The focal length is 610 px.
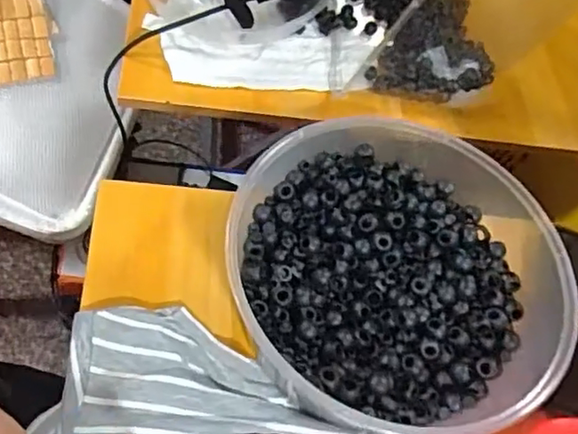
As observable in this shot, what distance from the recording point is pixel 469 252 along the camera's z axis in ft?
1.528

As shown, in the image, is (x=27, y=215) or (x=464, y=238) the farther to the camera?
(x=27, y=215)

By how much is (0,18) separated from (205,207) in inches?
18.55

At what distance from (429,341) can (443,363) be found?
17mm

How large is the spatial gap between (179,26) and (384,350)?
1.291 ft

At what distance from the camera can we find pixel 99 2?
0.847 meters

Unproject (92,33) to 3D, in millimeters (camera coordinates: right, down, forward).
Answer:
(-280, -261, 827)

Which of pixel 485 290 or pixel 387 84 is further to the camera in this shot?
pixel 387 84

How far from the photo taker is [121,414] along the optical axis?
0.408 metres

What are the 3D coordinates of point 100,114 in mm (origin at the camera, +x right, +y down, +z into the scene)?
(-246, -133, 762)

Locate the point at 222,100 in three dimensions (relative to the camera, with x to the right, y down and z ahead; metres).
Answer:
(-0.069, -0.119, 0.611)

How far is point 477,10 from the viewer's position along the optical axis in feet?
3.236

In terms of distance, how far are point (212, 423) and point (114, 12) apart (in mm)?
648

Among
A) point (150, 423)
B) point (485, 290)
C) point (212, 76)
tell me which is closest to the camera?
point (150, 423)

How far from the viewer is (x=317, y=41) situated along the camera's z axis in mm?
682

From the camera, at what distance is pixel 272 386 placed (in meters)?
0.438

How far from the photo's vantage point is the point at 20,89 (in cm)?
74.3

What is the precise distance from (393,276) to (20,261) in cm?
74.3

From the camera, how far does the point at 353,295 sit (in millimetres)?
464

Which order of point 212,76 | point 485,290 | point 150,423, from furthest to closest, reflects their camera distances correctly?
point 212,76 → point 485,290 → point 150,423

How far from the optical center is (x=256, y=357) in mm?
444

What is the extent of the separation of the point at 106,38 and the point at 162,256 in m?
0.474

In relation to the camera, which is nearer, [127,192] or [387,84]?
[127,192]
